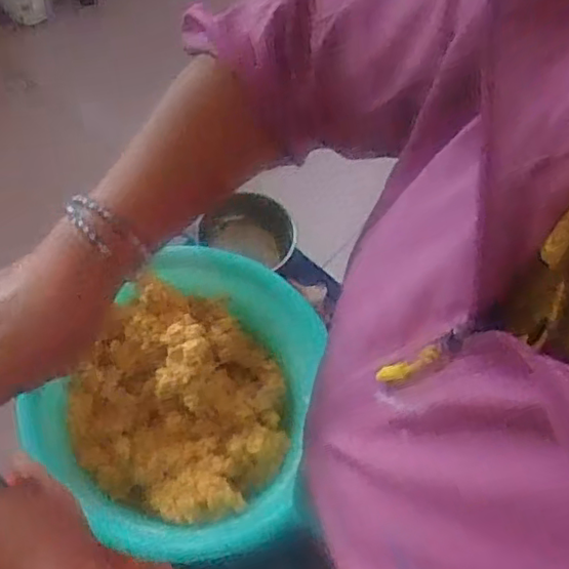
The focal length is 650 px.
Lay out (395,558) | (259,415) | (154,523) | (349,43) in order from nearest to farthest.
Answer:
1. (395,558)
2. (349,43)
3. (154,523)
4. (259,415)

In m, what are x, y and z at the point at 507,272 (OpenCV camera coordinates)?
(0.083, -0.004, 0.245)

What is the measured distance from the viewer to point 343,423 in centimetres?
34.6

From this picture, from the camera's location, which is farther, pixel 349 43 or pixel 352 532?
pixel 349 43

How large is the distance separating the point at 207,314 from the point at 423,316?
0.73 meters

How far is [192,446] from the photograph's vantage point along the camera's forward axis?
0.95 meters

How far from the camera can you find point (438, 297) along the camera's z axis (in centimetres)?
28.4

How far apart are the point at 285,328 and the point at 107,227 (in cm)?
62.4

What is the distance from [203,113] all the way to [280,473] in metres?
0.64

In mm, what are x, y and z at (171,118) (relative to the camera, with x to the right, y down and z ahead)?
(-71, -104, 411)

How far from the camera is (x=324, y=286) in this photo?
1116 millimetres

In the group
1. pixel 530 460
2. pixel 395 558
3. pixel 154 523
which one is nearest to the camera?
pixel 530 460

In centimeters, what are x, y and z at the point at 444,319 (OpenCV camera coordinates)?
(6.8, 1.5, 27.9)

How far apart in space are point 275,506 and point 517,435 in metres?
0.69

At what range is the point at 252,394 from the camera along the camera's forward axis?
97.3 centimetres

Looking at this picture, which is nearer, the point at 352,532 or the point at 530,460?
the point at 530,460

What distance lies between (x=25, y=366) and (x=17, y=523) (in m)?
0.10

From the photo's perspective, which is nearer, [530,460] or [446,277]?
[530,460]

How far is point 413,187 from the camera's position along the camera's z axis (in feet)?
1.11

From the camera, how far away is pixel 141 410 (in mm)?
951

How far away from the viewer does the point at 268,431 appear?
95.3cm

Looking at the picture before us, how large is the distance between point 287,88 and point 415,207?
0.409 ft

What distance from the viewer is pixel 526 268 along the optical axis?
24.3cm
